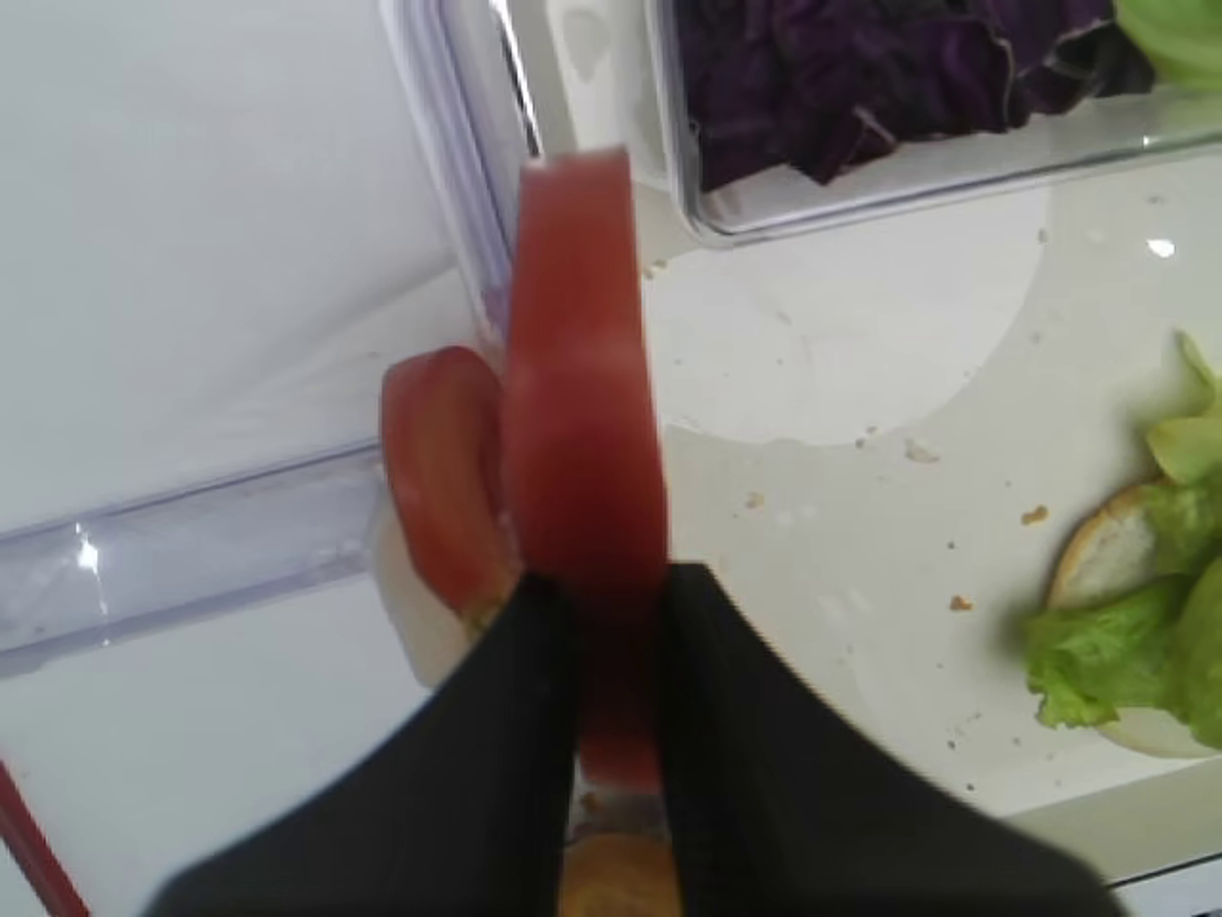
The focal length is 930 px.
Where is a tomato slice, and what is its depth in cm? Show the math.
Location: (443, 392)
Endpoints: (435, 353), (459, 615)
Span in pixels = √((459 − 435)² + (615 − 353)²) = 263 px
Actual span ≈ 5.1 cm
Depth = focal length × actual span / span in pixels = 930 × 5.1 / 263 = 18.0 cm
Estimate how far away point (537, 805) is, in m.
0.074
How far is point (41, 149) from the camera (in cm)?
19.8
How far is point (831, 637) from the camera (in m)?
0.258
